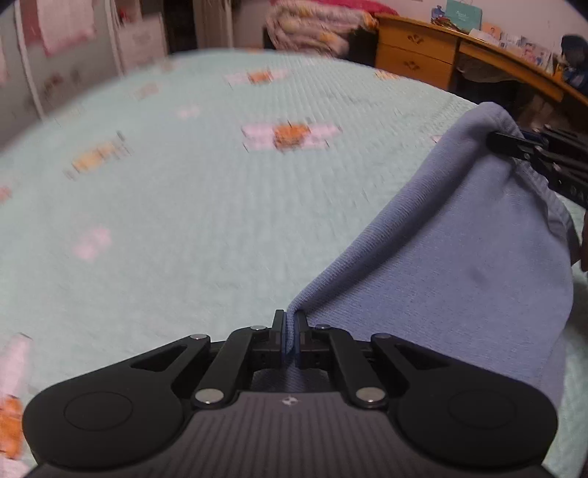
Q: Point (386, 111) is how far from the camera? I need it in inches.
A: Estimated at 19.2 inches.
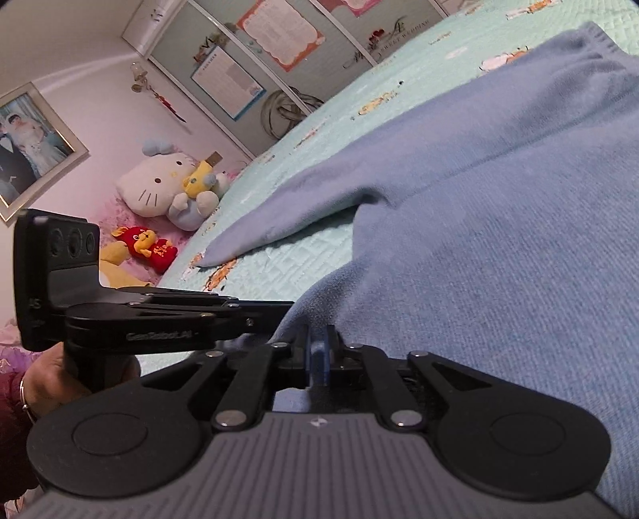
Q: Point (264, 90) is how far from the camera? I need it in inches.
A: Estimated at 85.3 inches.
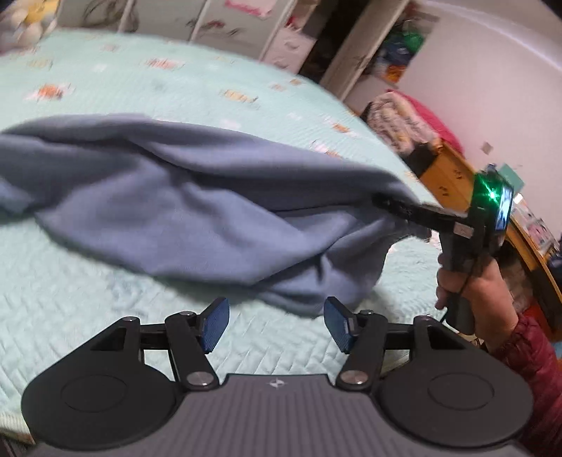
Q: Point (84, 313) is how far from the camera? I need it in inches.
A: Estimated at 7.2 inches.
